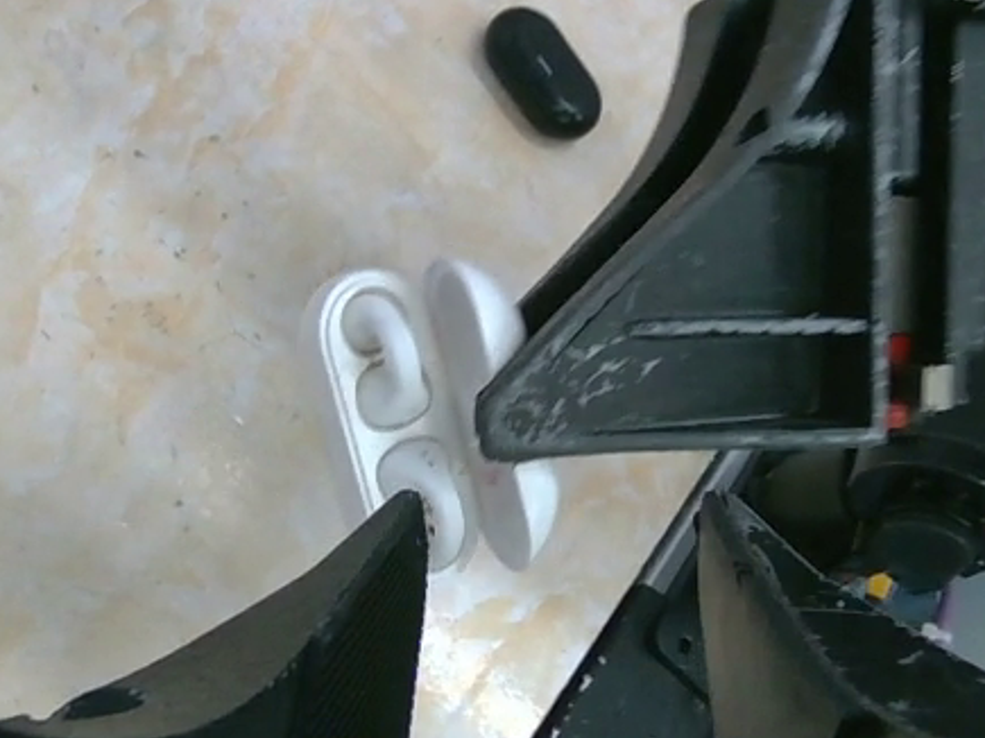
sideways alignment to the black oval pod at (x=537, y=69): Left 13mm
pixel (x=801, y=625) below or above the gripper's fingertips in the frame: Below
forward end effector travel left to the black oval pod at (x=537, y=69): 316mm
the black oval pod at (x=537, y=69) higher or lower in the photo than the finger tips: Higher
